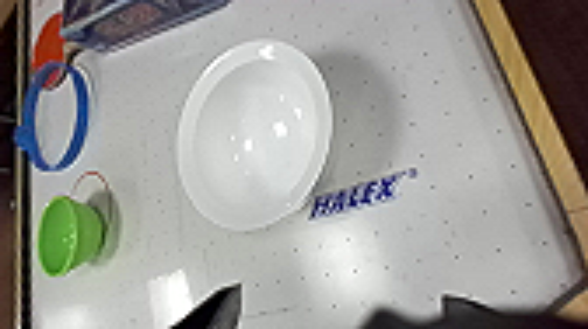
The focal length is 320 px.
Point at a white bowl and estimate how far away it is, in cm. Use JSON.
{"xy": [257, 131], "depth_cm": 31.3}
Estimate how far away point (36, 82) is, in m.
0.59
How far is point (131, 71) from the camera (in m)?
0.46
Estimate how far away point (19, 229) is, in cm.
55.6
